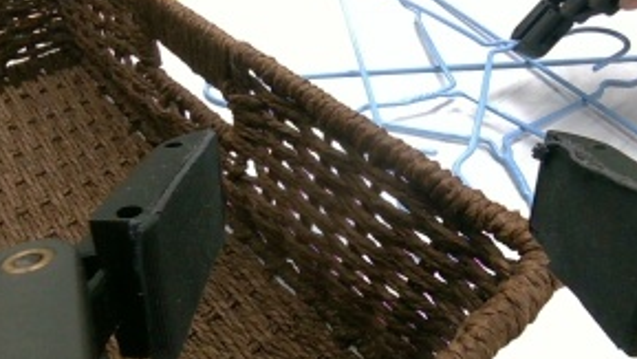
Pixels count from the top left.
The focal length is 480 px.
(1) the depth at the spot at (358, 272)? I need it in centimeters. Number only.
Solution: 19
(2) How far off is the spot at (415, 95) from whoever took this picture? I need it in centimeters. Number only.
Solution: 38
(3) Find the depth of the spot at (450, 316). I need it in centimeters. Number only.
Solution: 16
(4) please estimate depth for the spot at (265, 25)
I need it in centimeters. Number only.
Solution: 45
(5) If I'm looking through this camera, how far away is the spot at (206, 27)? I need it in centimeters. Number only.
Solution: 21
